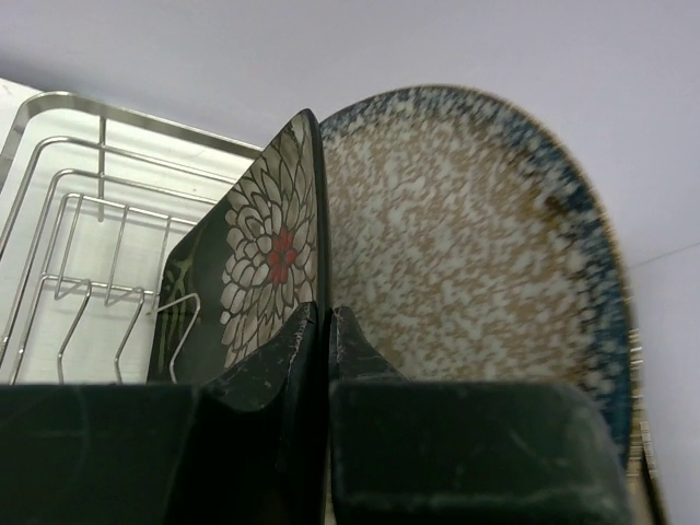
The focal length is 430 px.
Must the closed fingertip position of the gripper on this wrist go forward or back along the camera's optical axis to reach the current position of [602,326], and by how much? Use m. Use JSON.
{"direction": "back", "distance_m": 0.022}

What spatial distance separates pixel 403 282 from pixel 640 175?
0.38m

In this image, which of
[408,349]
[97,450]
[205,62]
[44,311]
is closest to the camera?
[97,450]

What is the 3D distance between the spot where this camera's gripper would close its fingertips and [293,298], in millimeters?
29

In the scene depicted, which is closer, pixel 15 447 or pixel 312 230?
pixel 15 447

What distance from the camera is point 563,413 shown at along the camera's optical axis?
0.107 ft

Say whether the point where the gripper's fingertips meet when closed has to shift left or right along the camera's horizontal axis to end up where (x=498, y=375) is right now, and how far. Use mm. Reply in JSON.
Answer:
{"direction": "right", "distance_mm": 62}

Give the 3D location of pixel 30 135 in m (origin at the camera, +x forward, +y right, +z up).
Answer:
(0.325, -0.239, 0.101)

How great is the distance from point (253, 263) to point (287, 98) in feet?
0.68

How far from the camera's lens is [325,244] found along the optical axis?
0.15 meters

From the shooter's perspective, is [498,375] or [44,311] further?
[44,311]

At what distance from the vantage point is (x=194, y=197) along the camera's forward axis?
0.36 m

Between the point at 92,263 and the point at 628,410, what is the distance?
33.0 centimetres

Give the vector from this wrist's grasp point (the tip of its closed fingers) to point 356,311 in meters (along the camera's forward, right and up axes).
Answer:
(0.067, 0.013, -0.006)

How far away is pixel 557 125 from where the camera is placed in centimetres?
37.7

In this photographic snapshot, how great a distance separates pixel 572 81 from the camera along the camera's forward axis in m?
0.33

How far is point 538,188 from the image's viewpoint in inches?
6.20

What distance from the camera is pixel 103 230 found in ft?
1.06

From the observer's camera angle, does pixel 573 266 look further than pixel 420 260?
No

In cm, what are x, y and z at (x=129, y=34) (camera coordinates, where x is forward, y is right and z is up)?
(30.7, -15.3, 16.8)

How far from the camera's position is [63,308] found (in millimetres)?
296

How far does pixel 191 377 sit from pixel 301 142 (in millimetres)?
144

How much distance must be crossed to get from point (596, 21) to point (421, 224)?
212mm

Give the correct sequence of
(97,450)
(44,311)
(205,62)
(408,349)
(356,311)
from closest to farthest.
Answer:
(97,450) → (408,349) → (356,311) → (44,311) → (205,62)

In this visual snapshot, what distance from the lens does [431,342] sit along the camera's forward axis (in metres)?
0.18

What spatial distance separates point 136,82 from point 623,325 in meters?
0.38

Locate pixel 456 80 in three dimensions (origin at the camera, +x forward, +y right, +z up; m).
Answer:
(0.336, 0.091, 0.147)
